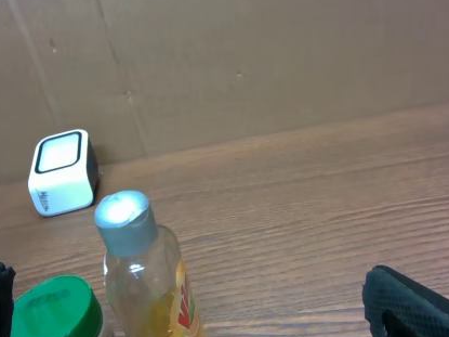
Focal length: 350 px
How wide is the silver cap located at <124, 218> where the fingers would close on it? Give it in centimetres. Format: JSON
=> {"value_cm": 2.9}
